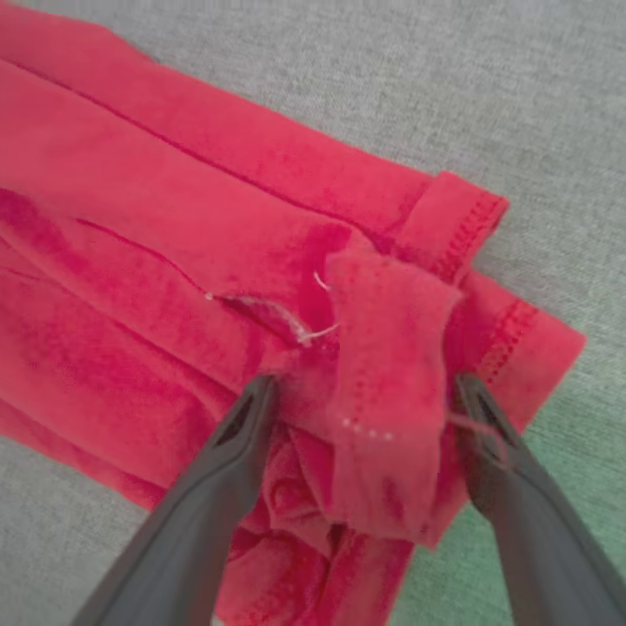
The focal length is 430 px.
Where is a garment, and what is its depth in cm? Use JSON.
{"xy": [104, 244], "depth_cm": 12.1}
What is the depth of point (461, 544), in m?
0.108
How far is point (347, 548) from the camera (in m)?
0.101
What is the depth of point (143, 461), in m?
0.115
